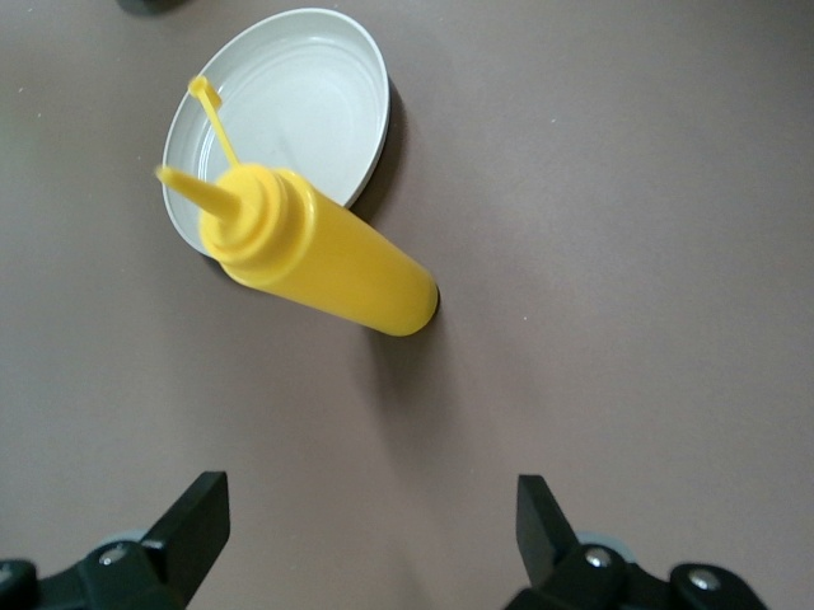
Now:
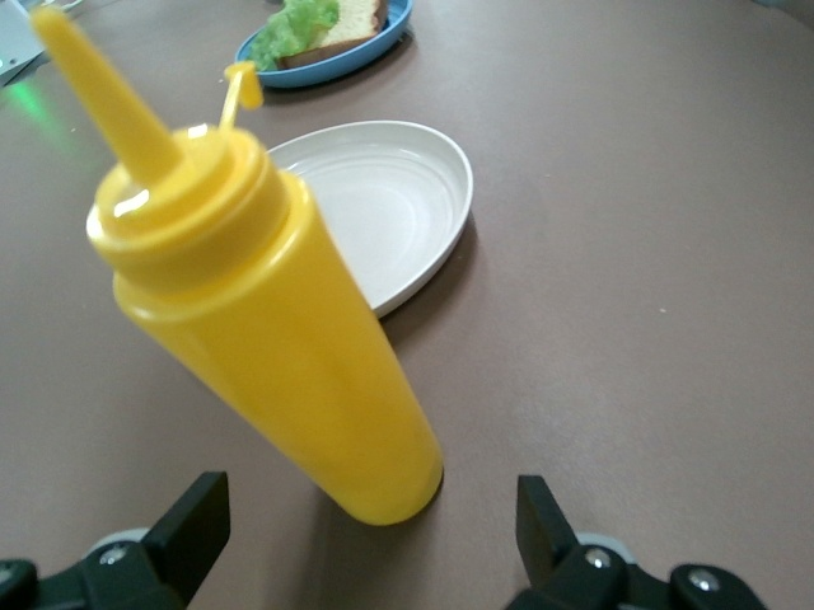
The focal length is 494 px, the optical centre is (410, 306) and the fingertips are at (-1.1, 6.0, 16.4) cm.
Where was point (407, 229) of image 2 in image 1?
[345, 114]
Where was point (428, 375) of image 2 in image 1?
[405, 228]
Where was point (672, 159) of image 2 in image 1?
out of view
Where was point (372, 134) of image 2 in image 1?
[277, 28]
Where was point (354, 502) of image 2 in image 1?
[390, 327]
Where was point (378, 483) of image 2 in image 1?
[400, 312]
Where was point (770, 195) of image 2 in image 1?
out of view
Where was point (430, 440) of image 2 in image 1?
[423, 275]
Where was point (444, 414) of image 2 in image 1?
[425, 252]
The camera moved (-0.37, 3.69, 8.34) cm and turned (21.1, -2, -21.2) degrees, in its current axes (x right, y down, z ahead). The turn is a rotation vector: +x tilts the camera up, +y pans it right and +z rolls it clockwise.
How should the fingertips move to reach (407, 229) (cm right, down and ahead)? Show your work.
In image 1: (345, 114)
Lens distortion: small
Without the rotation = (345, 114) rotated by (-21.1, 2, 21.2) degrees = (403, 295)
Shift in y = 295 - 229 = 66 px
Pixels from centre = 295 - 306 = -11 px
Depth = (focal length * move down - pixels from centre * move ahead) / shift = (494 * 3.69 - (-11) * 8.34) / 66 = (1822.86 - (-91.74)) / 66 = 1914.6 / 66 = 29.0 cm
Right of the camera = (x - centre x) * depth / focal length = (407 - 410) * 29.0 / 494 = -0.2 cm
Down from the camera = (y - centre y) * depth / focal length = (229 - 306) * 29.0 / 494 = -4.5 cm
From the fingertips = (right, down, depth) - fingertips = (-0.2, -4.5, 29.0) - (-1.1, 6.0, 16.4) = (0.9, -10.5, 12.6) cm
Is that point where the fingertips would close? no
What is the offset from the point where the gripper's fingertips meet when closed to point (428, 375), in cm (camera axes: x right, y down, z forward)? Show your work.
In image 1: (405, 228)
Lens distortion: small
Without the rotation = (405, 228) rotated by (-21.1, 2, 21.2) degrees = (417, 415)
Shift in y = 415 - 375 = 40 px
Pixels from centre = 415 - 306 = 109 px
Depth = (focal length * move down - pixels from centre * move ahead) / shift = (494 * 3.69 - 109 * 8.34) / 40 = (1822.86 - 909.06) / 40 = 913.8 / 40 = 22.8 cm
Right of the camera = (x - centre x) * depth / focal length = (428 - 410) * 22.8 / 494 = 0.8 cm
Down from the camera = (y - centre y) * depth / focal length = (375 - 306) * 22.8 / 494 = 3.2 cm
From the fingertips = (right, down, depth) - fingertips = (0.8, 3.2, 22.8) - (-1.1, 6.0, 16.4) = (1.9, -2.8, 6.4) cm
Is that point where the fingertips would close? no
